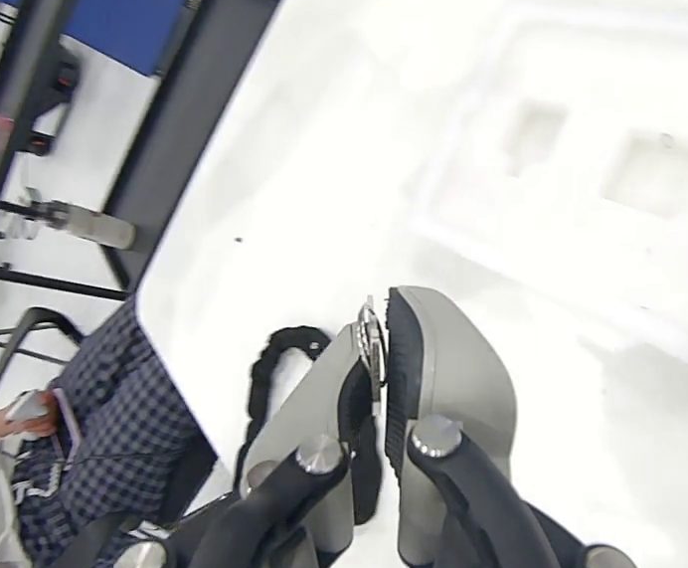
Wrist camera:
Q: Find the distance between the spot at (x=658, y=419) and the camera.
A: Estimated at 29.2 centimetres.
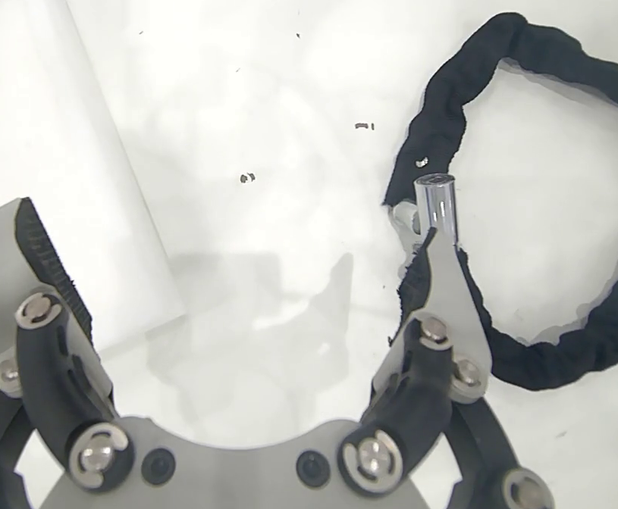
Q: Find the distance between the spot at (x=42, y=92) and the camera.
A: Estimated at 18.2 centimetres.
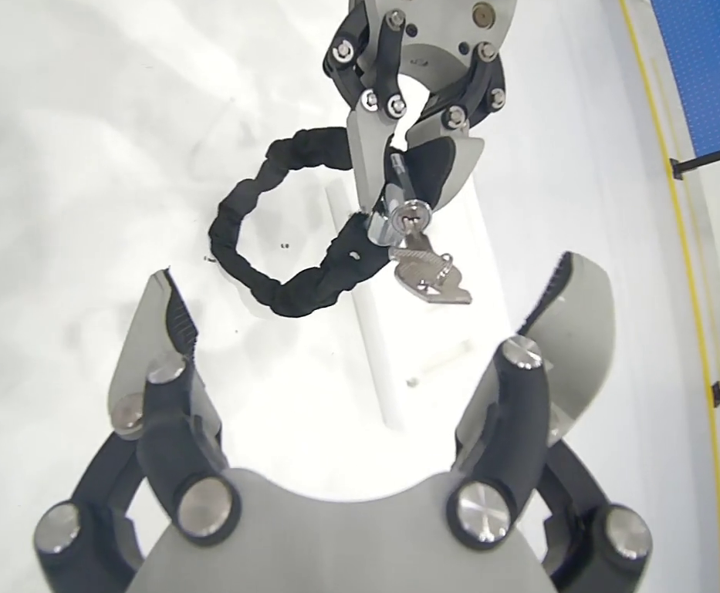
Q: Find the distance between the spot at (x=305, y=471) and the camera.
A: Estimated at 42.0 centimetres.
